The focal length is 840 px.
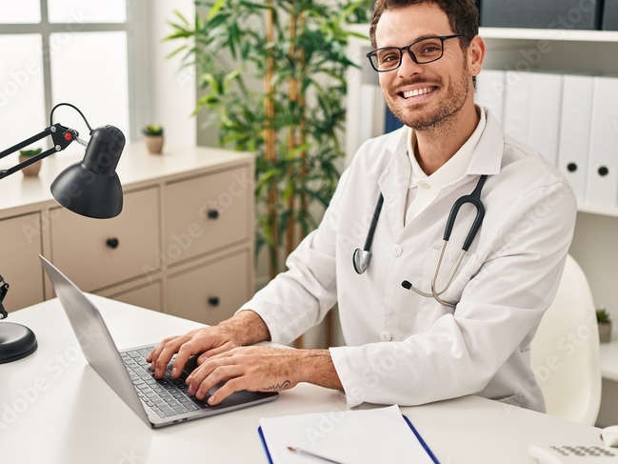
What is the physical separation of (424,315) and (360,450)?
510 mm

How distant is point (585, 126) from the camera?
2.48m

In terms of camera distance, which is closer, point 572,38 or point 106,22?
point 572,38

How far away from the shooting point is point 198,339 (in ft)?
5.05

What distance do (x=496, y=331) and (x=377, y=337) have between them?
0.38 meters

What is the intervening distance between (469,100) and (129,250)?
1.22 m

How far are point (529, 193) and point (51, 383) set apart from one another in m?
0.95

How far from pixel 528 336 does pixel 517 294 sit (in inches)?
5.5

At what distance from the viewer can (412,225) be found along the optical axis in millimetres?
1694

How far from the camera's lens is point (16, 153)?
2.81 meters

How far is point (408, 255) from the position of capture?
1.71m

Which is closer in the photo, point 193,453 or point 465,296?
point 193,453

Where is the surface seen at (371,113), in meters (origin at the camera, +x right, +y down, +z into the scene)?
(0.22, -0.41, 2.92)

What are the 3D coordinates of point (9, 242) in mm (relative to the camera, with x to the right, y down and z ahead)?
(-782, 27, 2165)

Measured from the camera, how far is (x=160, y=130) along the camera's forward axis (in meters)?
2.96

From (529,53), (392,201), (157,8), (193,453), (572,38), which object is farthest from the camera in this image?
(157,8)

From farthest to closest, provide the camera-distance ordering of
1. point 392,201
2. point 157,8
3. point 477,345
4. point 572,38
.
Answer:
point 157,8
point 572,38
point 392,201
point 477,345

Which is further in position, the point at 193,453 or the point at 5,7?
the point at 5,7

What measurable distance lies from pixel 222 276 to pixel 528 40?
1322 mm

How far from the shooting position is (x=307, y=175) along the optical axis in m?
3.35

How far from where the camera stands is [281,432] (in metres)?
1.30

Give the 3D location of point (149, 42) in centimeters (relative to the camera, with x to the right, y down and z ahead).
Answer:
(-65, -77, 338)

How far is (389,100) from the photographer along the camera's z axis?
175 cm
